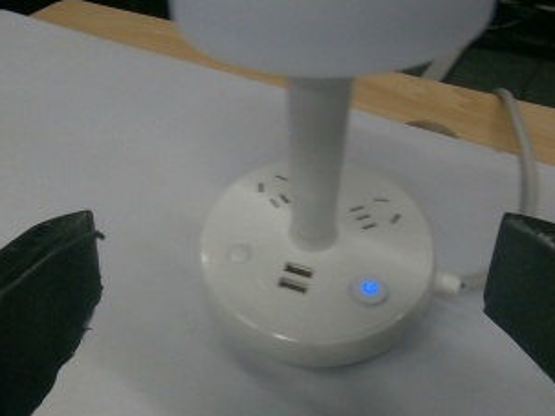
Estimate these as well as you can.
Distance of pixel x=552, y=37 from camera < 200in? yes
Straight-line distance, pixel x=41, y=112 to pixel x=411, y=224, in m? 0.318m
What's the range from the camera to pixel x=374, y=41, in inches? 3.5in.
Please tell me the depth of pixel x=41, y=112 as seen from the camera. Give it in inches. Around 13.2in.
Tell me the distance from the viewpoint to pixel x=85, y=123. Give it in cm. 32.2cm.
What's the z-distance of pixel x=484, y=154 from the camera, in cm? Roughly 28.0cm from the viewpoint.
